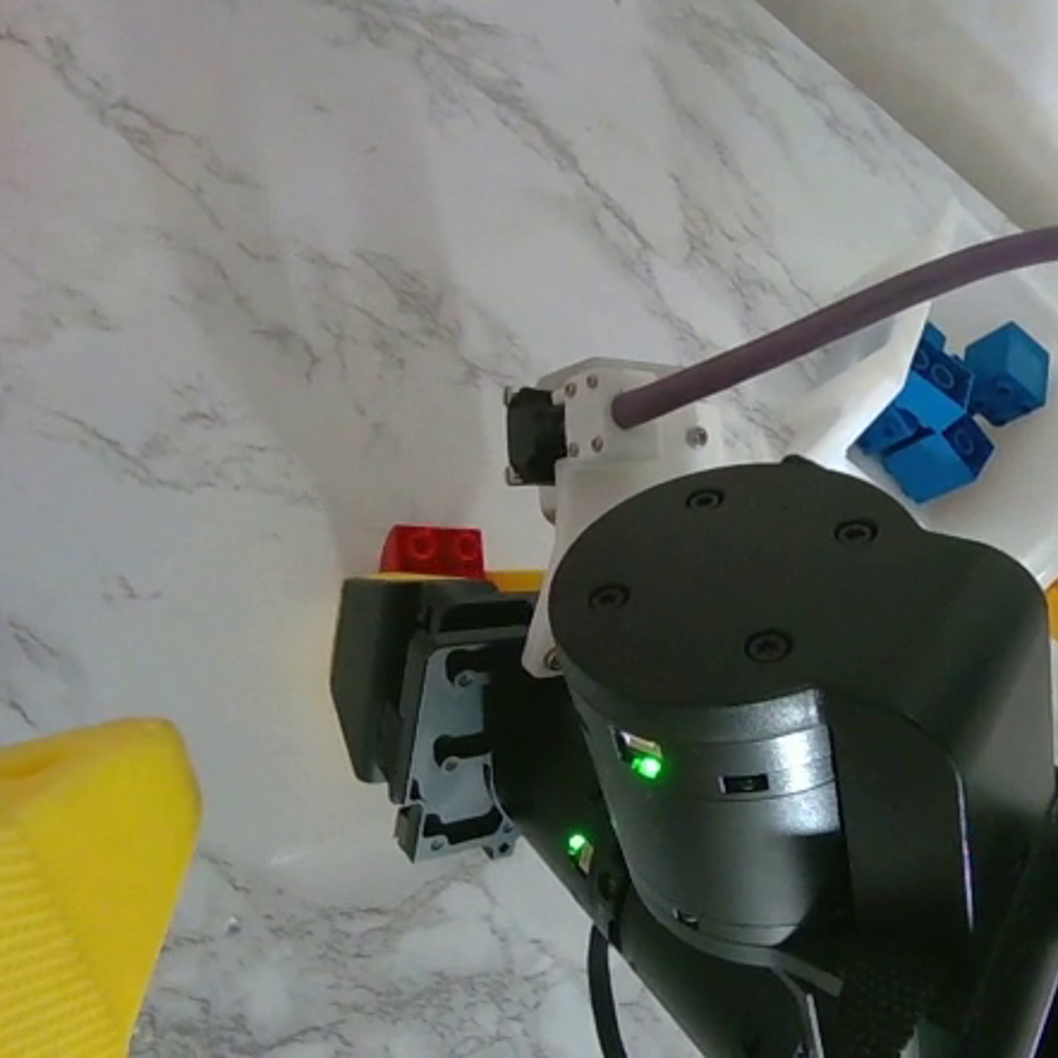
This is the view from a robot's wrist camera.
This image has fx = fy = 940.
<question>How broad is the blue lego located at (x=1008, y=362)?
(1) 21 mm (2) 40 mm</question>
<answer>(2) 40 mm</answer>
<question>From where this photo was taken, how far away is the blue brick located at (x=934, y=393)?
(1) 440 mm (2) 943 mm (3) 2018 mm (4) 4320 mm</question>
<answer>(1) 440 mm</answer>
